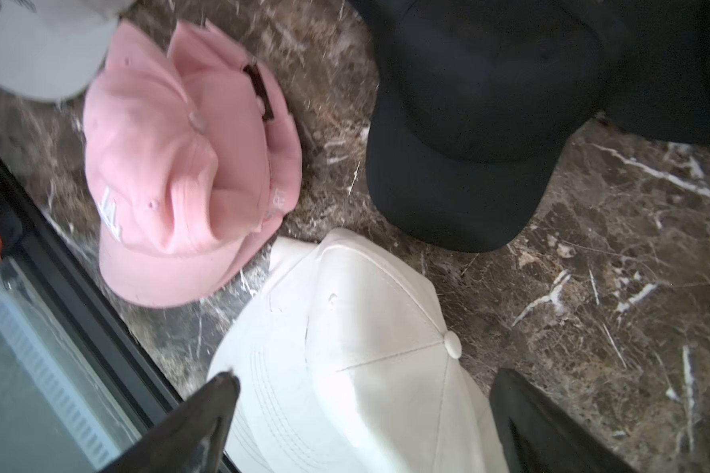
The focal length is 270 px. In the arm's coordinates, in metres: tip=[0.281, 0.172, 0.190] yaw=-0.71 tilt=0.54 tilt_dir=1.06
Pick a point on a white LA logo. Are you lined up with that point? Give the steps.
White LA logo: at (107, 208)
Spot straight below the gripper: (377, 340)
Offset right in the image ≈ -0.206 m
Offset up in the image ≈ 0.071 m
Image right, in the arm's axes = (cos(yaw), sin(yaw)) = (cos(-0.71), sin(-0.71)) = (0.758, -0.652)
Image up, in the arm's axes = (-sin(yaw), cos(yaw)) = (0.652, 0.758)
Move = offset right × image right + offset up × image up = -0.206 × (0.758, -0.652) + 0.071 × (0.652, 0.758) = (-0.110, 0.188) m
Target = tip + move = (0.281, 0.172) + (-0.110, 0.188) = (0.171, 0.360) m
Length of the move = √((-0.110)² + 0.188²) = 0.218 m
Lined up (within 0.02 m)? 0.218 ≥ 0.02, so no
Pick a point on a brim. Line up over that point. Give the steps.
Brim: at (464, 205)
Spot straight below the gripper: (377, 340)
Offset right in the image ≈ 0.071 m
Offset up in the image ≈ 0.085 m
Image right, in the arm's axes = (cos(yaw), sin(yaw)) = (cos(-0.71), sin(-0.71)) = (0.758, -0.652)
Image up, in the arm's axes = (-sin(yaw), cos(yaw)) = (0.652, 0.758)
Move = offset right × image right + offset up × image up = 0.071 × (0.758, -0.652) + 0.085 × (0.652, 0.758) = (0.109, 0.018) m
Target = tip + move = (0.281, 0.172) + (0.109, 0.018) = (0.390, 0.190) m
Length of the move = √(0.109² + 0.018²) = 0.110 m
Lined up to begin with (within 0.02 m)? 0.110 ≥ 0.02, so no
